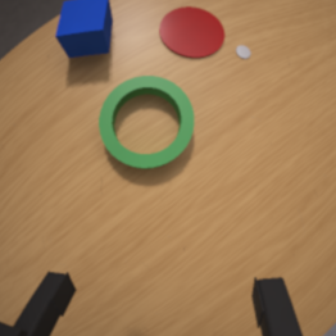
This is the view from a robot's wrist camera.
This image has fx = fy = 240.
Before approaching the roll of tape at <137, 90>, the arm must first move 5.2 cm to the left and 8.8 cm up.
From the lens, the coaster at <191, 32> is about 25.6 cm away.
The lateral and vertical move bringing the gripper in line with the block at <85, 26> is 10.4 cm to the left and 16.9 cm up.
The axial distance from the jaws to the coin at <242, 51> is 26.2 cm.
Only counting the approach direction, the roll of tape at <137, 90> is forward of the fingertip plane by 19.2 cm.
